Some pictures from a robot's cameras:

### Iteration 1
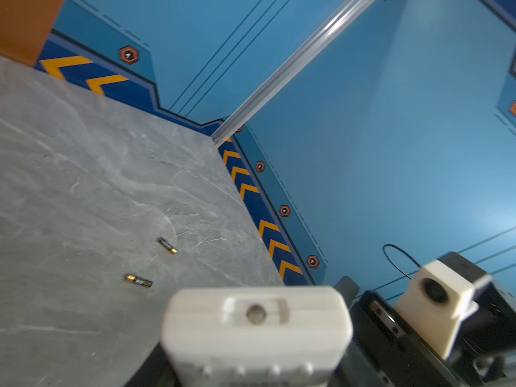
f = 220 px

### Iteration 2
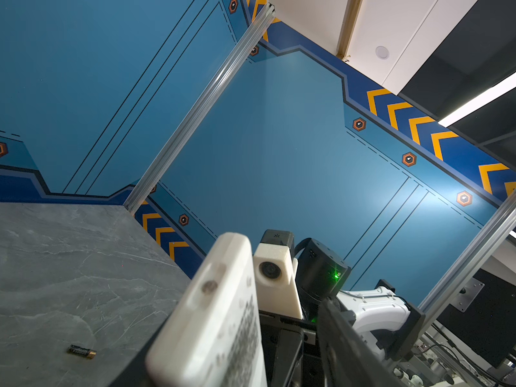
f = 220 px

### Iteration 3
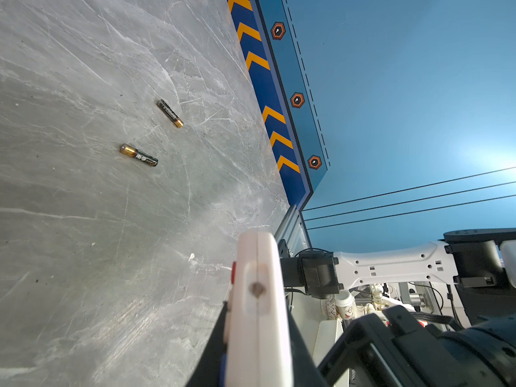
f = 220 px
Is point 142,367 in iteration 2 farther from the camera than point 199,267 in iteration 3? No.
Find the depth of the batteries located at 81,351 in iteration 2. 378 mm.
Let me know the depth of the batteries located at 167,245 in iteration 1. 447 mm.
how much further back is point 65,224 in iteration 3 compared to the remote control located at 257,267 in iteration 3 113 mm.
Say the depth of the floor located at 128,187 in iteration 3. 243 mm.
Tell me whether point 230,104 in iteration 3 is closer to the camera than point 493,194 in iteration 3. Yes.
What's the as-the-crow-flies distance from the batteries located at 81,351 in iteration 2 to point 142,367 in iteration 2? 469 mm.
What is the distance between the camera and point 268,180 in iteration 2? 817 mm.
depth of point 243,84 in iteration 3 597 mm.
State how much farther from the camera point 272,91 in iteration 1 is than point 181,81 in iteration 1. 195 mm.
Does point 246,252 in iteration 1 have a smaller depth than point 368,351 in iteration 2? No.
